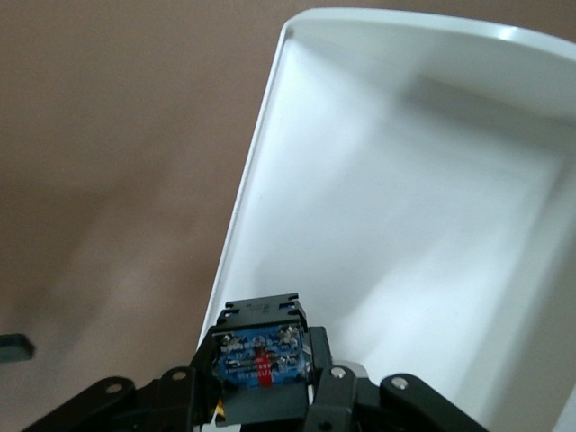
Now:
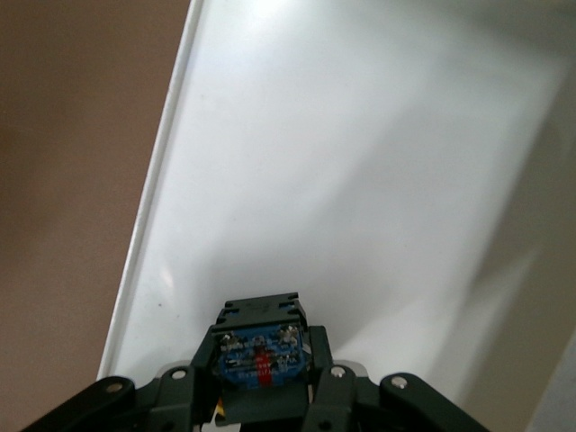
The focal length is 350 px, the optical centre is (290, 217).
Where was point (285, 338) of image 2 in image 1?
moved
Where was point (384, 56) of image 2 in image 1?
[408, 158]
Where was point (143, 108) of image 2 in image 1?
[184, 164]
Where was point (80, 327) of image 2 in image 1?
[130, 356]
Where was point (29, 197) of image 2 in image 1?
[85, 244]
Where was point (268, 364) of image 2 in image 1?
moved
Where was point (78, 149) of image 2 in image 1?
[128, 202]
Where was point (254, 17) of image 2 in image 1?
[301, 131]
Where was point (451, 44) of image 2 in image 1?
[463, 147]
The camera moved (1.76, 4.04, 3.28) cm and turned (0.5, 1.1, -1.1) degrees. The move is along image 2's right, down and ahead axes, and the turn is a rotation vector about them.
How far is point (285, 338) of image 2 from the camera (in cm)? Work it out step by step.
In image 1: it moved, so can't triangulate
Depth by eye ~ 12.8 cm
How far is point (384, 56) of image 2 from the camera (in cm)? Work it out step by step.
In image 1: (408, 158)
Lens distortion: small
Without the rotation = (408, 158) rotated by (-0.5, -1.1, 1.1) degrees = (401, 164)
Shift in y = 164 - 56 = 108 px
Pixels from centre = 164 - 217 = -53 px
Depth = (focal length * move down - pixels from centre * move ahead) / shift = (350 * 4.04 - (-53) * 3.28) / 108 = (1414 - (-173.84)) / 108 = 1587.84 / 108 = 14.7 cm
